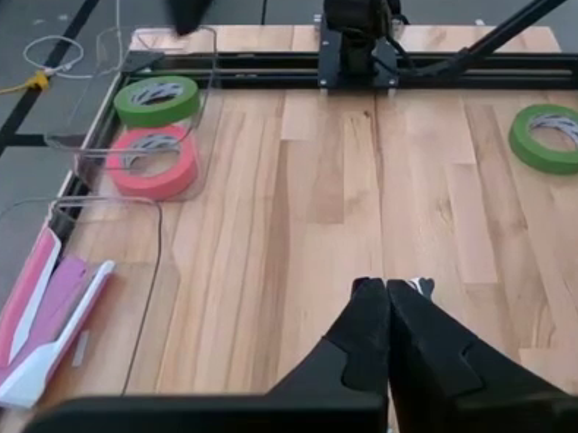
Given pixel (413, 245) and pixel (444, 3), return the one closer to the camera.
pixel (413, 245)
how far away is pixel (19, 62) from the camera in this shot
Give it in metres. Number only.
2.40
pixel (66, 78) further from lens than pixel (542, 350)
yes
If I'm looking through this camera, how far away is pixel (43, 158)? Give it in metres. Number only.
1.96
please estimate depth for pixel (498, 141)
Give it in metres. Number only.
0.66
